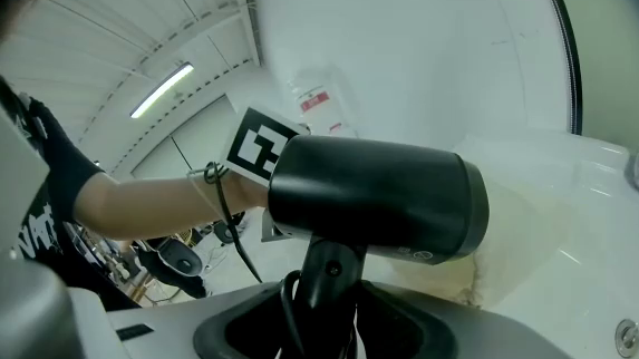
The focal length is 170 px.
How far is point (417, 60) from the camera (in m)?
0.40
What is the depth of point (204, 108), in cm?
316.8
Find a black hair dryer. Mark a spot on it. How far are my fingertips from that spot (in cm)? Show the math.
Where the fingertips would meet: at (313, 277), depth ≈ 10.7 cm
Black hair dryer: at (377, 199), depth ≈ 8.7 cm
Ahead = object depth - fingertip depth = 8.7 - 10.7 = -2.0 cm
Right of the fingertips ≈ 3.6 cm
Down from the fingertips ≈ -5.3 cm
Distance = √(ahead² + right² + down²) = √((-2.0)² + 3.6² + (-5.3)²) = 6.7 cm
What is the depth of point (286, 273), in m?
1.44
